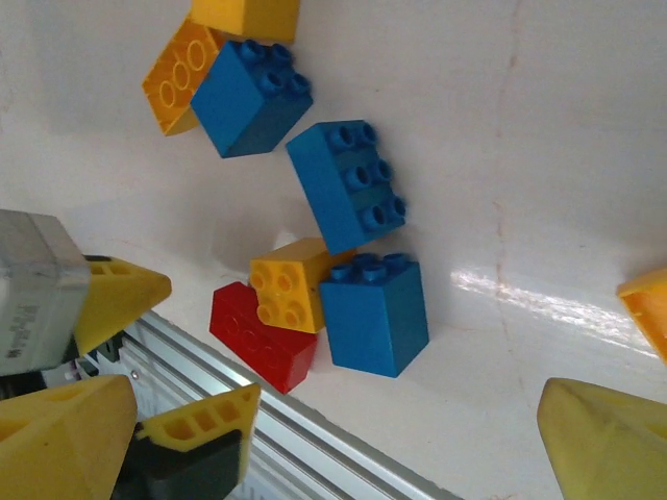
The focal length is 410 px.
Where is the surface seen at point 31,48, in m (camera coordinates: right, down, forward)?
(-0.251, -0.169, 0.340)

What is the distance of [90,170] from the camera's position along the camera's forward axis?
0.337 metres

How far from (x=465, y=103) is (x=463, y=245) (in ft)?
0.174

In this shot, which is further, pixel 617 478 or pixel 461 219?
pixel 461 219

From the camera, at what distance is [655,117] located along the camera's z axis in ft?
0.379

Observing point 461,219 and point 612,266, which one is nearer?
point 612,266

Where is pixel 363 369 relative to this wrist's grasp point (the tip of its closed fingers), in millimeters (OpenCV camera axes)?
(12, 15, 75)

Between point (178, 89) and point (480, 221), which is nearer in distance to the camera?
point (480, 221)

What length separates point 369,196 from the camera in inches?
6.24

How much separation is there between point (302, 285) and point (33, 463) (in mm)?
110

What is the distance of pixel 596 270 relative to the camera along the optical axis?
0.135 meters

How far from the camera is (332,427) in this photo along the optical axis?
241mm

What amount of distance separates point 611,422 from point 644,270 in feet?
0.255

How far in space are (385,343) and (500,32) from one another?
0.378 ft

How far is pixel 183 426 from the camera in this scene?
0.160m

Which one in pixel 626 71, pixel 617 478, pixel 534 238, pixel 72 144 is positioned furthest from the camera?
pixel 72 144

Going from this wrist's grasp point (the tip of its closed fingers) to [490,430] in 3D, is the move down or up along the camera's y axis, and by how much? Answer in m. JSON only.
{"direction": "down", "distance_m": 0.045}

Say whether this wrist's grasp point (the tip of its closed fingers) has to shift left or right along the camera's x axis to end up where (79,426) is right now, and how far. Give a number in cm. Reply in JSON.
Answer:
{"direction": "left", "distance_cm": 4.9}

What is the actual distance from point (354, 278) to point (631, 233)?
94 mm

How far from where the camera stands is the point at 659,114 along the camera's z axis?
0.115 meters

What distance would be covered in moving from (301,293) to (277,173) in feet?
0.238

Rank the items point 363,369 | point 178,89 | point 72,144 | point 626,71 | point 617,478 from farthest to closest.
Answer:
point 72,144 > point 178,89 > point 363,369 > point 626,71 > point 617,478

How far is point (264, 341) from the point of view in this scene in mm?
222

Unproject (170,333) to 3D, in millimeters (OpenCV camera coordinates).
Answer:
(-131, 68, 333)

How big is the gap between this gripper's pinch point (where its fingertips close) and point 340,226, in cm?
7.5

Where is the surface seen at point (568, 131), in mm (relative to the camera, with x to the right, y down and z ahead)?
(75, -38, 129)

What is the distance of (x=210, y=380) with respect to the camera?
316 mm
